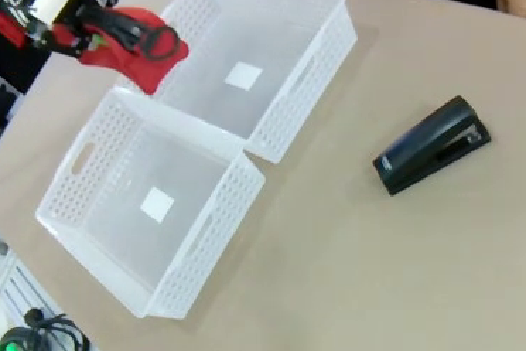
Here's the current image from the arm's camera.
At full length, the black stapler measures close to 0.11 meters.
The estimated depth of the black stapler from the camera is 0.47 meters.
